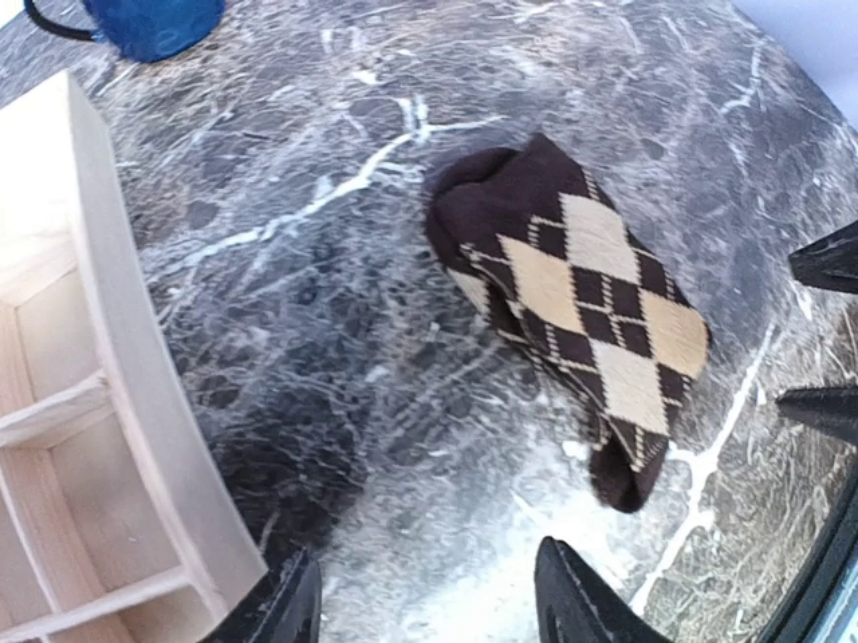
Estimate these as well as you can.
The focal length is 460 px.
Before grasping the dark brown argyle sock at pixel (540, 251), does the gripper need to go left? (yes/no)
no

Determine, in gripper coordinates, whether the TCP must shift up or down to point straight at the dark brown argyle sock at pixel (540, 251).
up

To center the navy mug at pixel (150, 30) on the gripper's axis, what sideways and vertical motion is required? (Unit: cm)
left 15.2 cm, up 15.7 cm

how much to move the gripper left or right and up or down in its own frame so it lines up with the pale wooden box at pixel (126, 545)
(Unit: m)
left 0.128 m, down 0.067 m

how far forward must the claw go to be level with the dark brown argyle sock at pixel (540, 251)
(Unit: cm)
12.8 cm

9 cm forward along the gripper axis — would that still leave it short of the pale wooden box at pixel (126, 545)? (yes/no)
no

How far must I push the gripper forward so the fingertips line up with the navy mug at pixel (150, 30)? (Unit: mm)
180 mm

